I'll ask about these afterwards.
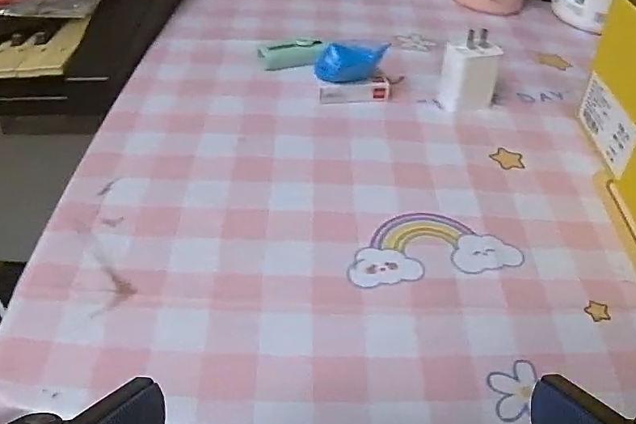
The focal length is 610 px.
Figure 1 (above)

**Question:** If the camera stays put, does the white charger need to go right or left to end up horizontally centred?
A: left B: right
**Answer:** A

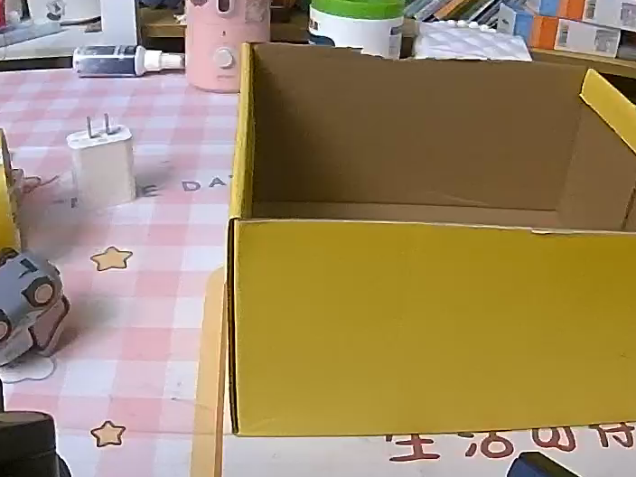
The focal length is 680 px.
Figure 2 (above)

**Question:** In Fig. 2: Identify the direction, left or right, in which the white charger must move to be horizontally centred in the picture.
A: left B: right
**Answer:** B

